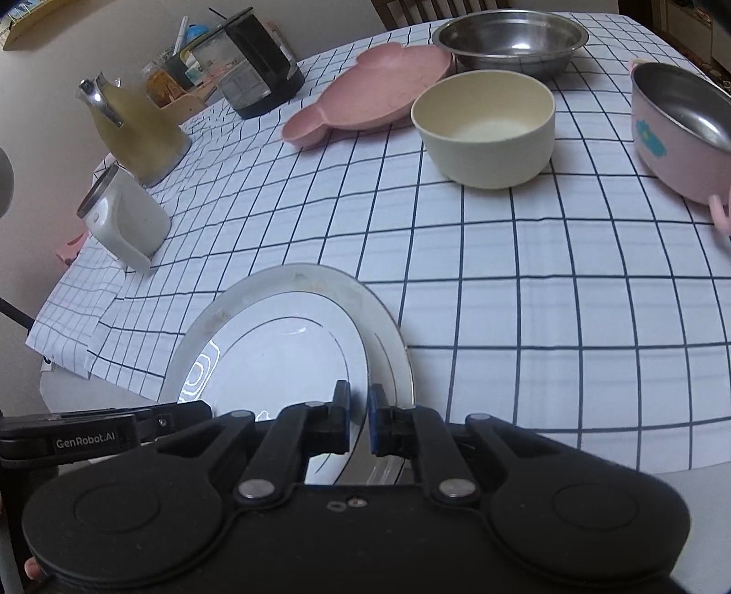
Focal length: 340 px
Range to the larger floral-rimmed plate at <389, 343>? Report lengths in mm. Roughly is fine. Return JSON.

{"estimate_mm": 170}

Please report the distance between the lens and the black appliance at <260, 68>. Report lengths in mm. Roughly is fine. Return JSON.

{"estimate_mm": 417}

How far do you reckon the pink bear-shaped plate at <375, 92> is from the small white plate at <278, 360>? Report lengths in mm. Roughly is fine. Return JSON.

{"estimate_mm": 364}

From this vantage point, how far off is the pink bear-shaped plate at <375, 92>? Report lengths in mm. Roughly is fine. Return JSON.

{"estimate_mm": 373}

